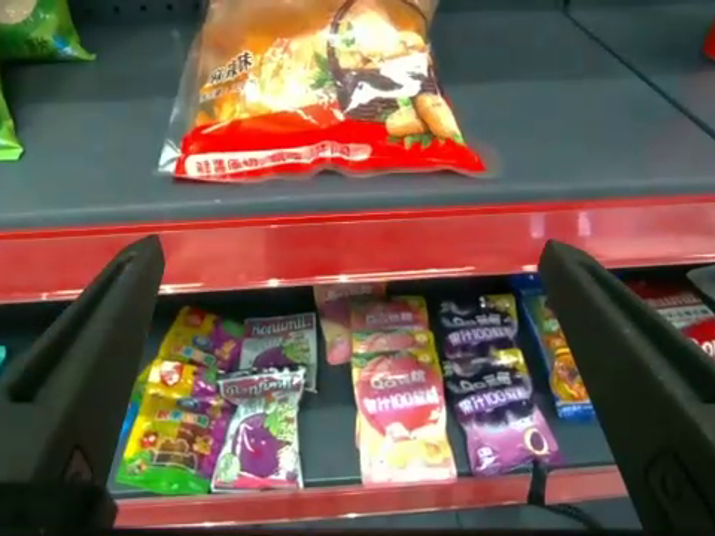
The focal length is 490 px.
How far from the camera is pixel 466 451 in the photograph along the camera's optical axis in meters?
0.597

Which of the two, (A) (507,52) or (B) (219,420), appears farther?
(B) (219,420)

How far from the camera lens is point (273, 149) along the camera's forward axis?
27.3 cm

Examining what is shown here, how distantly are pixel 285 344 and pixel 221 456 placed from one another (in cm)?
17.3

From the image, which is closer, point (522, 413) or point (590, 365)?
point (590, 365)

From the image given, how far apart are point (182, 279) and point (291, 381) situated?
1.230ft

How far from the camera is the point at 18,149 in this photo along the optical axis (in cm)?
29.3

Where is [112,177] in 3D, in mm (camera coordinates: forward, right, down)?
(277, -143, -52)

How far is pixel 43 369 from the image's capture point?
0.264ft

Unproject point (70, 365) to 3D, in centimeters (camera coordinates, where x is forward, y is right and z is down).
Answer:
(8.2, -5.0, 1.7)

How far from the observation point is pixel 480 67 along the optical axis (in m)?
0.398

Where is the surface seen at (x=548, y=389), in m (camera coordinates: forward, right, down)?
(0.649, 0.243, 0.156)

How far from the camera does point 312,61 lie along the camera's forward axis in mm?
267

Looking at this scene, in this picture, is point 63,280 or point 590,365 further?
point 63,280

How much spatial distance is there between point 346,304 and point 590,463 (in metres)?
0.363

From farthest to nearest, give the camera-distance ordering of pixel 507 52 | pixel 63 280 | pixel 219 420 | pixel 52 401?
pixel 219 420
pixel 507 52
pixel 63 280
pixel 52 401

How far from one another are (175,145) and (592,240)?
246 millimetres

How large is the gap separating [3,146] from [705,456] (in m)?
0.361

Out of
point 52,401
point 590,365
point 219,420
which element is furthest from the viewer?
point 219,420

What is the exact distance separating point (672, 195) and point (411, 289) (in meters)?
0.478

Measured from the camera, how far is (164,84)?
36.5 centimetres

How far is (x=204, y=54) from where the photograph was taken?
11.36 inches

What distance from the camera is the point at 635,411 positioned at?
97 millimetres
